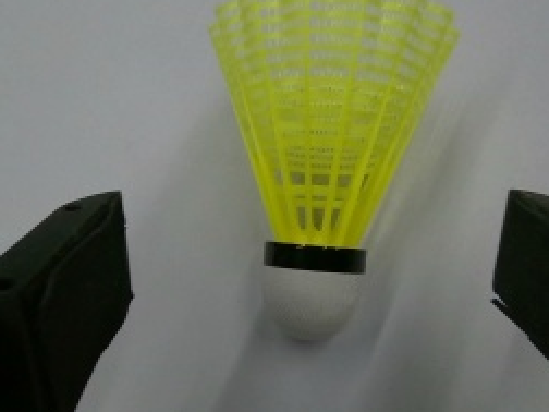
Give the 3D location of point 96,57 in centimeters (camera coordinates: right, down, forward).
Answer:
(-6.8, -5.7, 18.2)

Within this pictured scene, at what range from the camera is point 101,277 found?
87 millimetres

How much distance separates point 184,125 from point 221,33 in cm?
5.6

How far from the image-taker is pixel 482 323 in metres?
0.124

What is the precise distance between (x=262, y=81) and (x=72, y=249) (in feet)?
0.185

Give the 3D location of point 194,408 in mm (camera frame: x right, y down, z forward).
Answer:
(-22, 55, 127)

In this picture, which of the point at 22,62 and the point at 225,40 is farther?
the point at 22,62

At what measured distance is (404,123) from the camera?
11.3 cm

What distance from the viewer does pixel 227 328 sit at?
5.29 inches

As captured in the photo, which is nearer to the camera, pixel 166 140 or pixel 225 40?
pixel 225 40

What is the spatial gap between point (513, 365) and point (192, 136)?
0.118 m

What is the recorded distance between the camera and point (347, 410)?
121 millimetres

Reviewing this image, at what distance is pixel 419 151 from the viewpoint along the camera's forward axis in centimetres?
14.6

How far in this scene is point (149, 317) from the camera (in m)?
0.139

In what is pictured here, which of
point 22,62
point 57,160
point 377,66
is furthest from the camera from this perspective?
point 22,62

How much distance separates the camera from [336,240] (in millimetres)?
112

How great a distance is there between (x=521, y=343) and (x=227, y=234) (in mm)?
87
